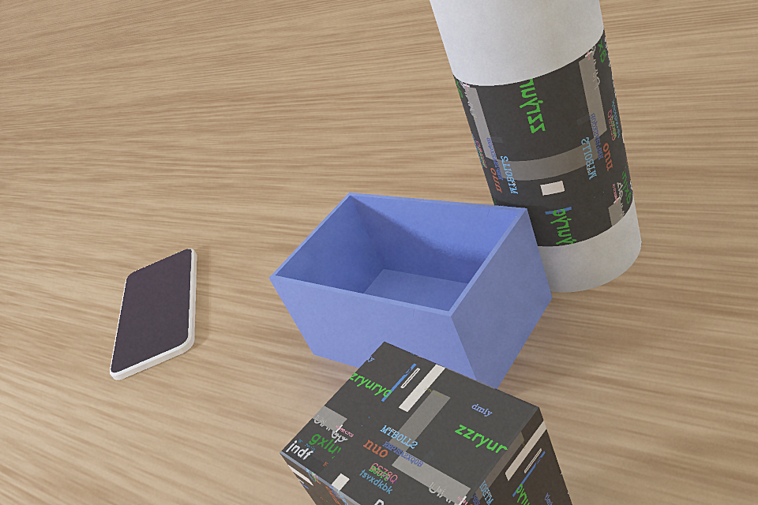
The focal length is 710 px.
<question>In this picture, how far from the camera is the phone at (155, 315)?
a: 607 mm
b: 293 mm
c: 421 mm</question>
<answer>a</answer>
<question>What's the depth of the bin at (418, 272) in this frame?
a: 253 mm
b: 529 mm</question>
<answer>b</answer>
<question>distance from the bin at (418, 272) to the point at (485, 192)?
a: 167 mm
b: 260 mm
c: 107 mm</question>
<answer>c</answer>
